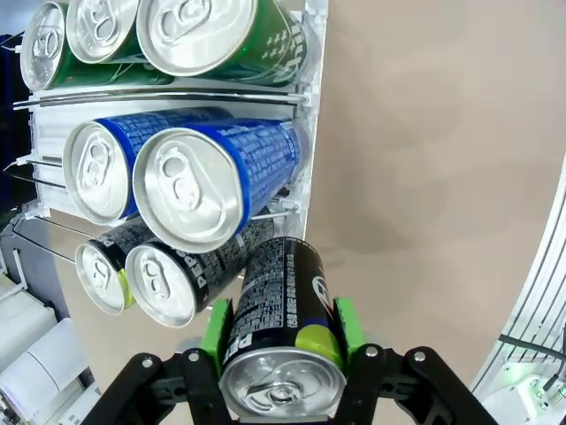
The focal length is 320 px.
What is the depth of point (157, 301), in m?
0.163
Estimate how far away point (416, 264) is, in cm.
25.8
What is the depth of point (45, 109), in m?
0.302
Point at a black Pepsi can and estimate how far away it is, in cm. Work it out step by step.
Pixel: (275, 293)
Opposite edges: (230, 329), (336, 329)
Size in pixels = 336 - 230 = 106 px
Real size: about 4.4 cm
Distance from the camera = focal length * real size / size in pixels = 320 * 4.4 / 106 = 13.3 cm
